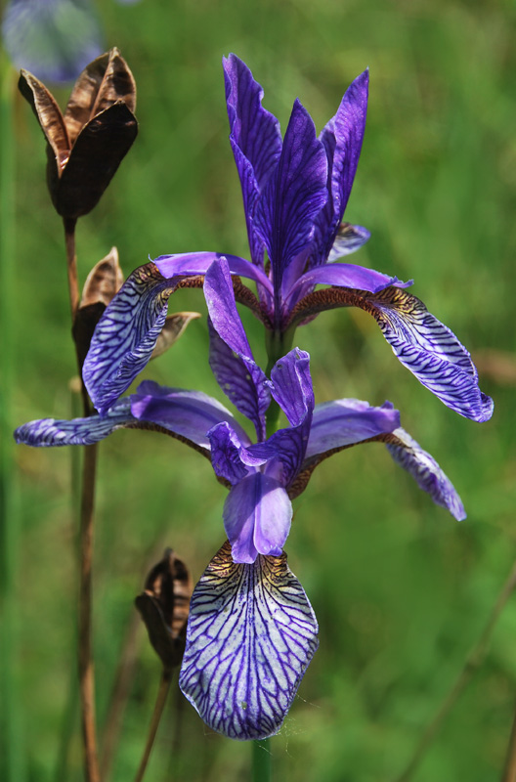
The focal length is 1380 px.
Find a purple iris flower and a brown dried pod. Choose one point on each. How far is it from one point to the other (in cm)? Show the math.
Purple iris flower: at (257, 511), depth ≈ 25.2 cm
Brown dried pod: at (85, 132), depth ≈ 26.0 cm
Offset in the image plane ≈ 7.8 cm
Depth offset = 26.0 − 25.2 = 0.8 cm
Distance = √(offset in the image plane² + depth offset²) = √(7.8² + 0.8²) = 7.8 cm
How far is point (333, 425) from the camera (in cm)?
27.0
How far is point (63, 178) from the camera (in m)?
0.266
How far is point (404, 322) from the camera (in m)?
0.257
